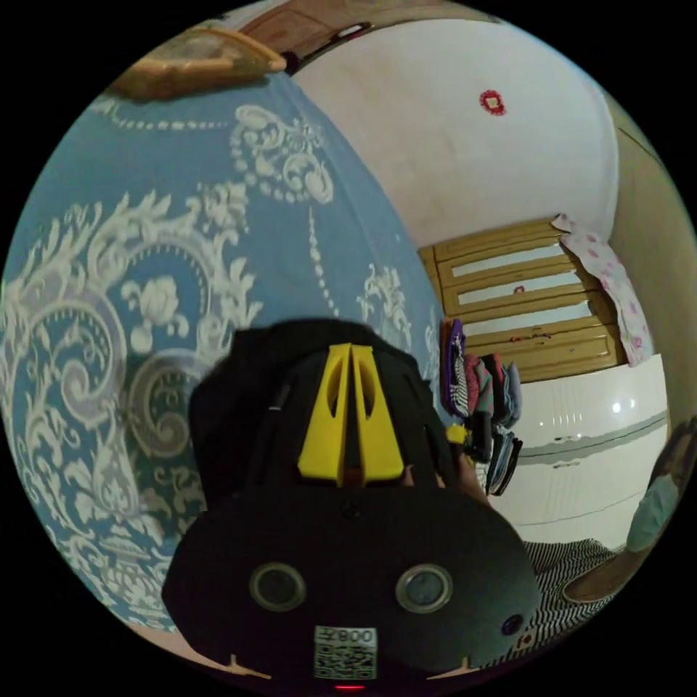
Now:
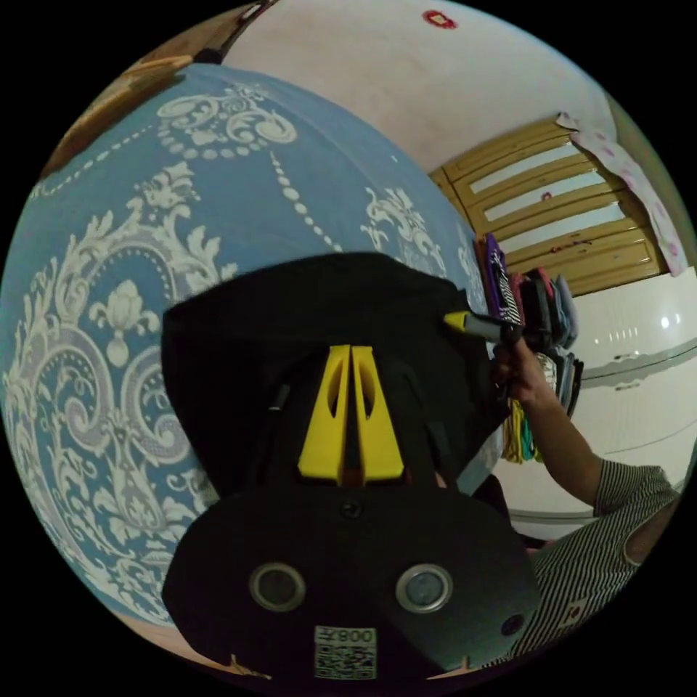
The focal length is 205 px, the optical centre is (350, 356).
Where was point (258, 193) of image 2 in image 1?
[291, 245]
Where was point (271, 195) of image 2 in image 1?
[300, 251]
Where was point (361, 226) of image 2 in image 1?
[357, 297]
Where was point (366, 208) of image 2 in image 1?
[364, 282]
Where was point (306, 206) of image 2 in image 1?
[323, 269]
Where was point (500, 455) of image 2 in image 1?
hidden
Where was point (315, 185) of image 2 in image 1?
[334, 252]
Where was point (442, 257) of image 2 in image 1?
[411, 334]
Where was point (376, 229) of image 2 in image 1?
[367, 302]
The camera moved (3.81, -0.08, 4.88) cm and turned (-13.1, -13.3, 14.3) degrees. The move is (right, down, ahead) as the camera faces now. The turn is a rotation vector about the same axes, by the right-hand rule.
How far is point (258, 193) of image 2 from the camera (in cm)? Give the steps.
Match in image 1: (291, 245)
Lens distortion: too large to triangulate
Depth by eye ≈ 16.9 cm
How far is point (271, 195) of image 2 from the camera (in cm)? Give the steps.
Match in image 1: (300, 251)
Lens distortion: too large to triangulate
Depth by eye ≈ 18.0 cm
